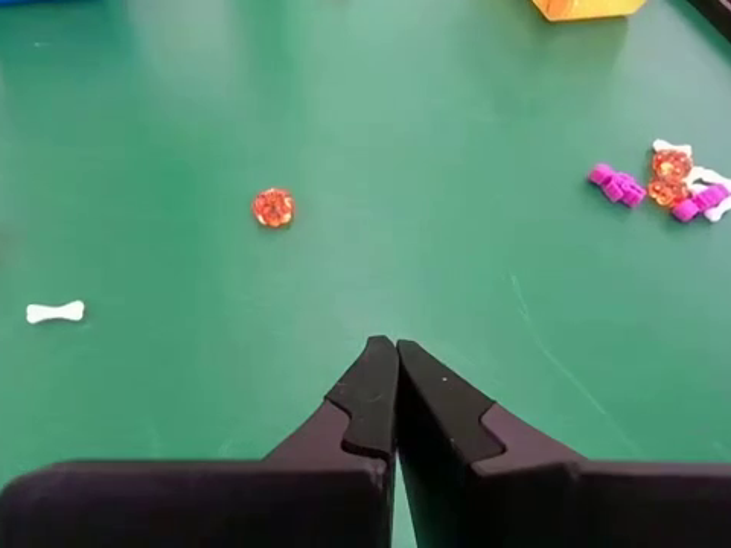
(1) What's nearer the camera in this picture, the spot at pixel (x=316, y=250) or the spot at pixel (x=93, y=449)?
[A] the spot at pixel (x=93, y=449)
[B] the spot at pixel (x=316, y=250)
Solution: [A]
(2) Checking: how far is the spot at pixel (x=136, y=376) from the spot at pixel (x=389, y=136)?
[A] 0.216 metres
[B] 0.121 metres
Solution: [A]
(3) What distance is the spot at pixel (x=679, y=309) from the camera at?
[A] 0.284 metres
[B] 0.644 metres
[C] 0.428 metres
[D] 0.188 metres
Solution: [A]
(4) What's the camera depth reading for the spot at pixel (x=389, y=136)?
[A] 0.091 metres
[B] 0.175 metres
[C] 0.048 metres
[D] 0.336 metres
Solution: [D]
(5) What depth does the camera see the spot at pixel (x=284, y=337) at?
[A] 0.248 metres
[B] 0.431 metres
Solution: [A]
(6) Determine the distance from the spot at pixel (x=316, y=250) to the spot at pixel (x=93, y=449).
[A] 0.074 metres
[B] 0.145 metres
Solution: [B]
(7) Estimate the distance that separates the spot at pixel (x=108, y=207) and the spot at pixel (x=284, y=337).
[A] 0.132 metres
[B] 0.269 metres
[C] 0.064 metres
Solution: [A]
